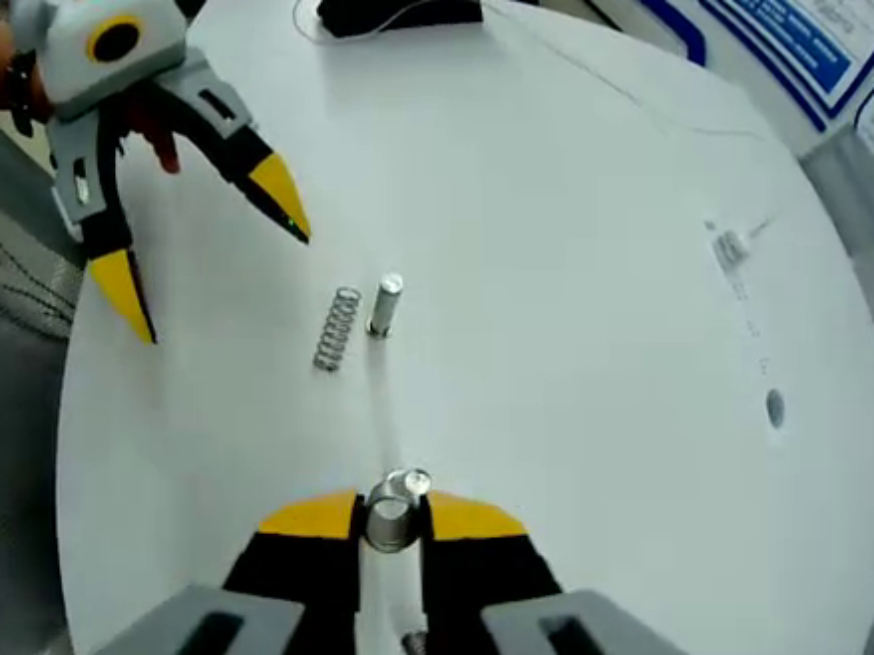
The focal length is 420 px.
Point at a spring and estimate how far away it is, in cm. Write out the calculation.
Location: (339, 321)
Opposite edges: (324, 368), (351, 287)
Size in pixels = sqrt((351 - 324)**2 + (368 - 287)**2) = 85 px
True size ~ 5.4 cm
Distance from the camera = focal length * true size / size in pixels = 420 * 5.4 / 85 = 26.7 cm
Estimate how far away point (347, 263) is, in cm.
28.0
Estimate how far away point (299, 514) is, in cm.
8.5
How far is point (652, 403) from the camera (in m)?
0.26
